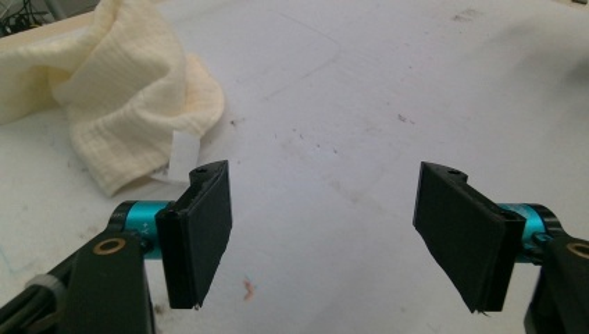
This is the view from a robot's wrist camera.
the spot at pixel x=573, y=162 observed depth: 239 mm
the spot at pixel x=32, y=181 camera range: 209 mm
3D distance between the spot at pixel x=179, y=103 and the spot at pixel x=377, y=171: 152 mm
the spot at pixel x=498, y=127 or the spot at pixel x=407, y=228 in front: The spot at pixel x=407, y=228
depth of the spot at pixel x=179, y=103: 215 mm
the spot at pixel x=67, y=242 depth: 181 mm
depth at the spot at pixel x=377, y=171: 224 mm
the spot at pixel x=573, y=162 to the spot at pixel x=32, y=181 straight line: 408 mm
